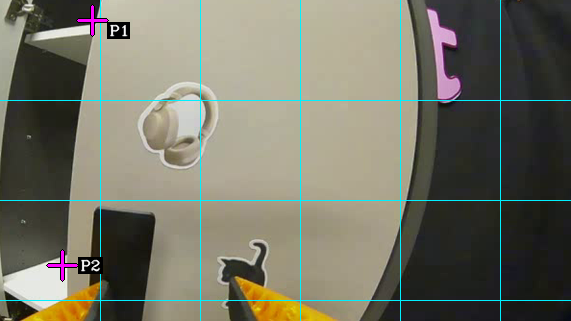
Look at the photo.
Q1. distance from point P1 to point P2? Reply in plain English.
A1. They're about 54.7 centimetres apart.

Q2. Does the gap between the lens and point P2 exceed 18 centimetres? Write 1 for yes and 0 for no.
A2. 1

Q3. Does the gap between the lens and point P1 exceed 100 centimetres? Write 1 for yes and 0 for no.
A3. 0

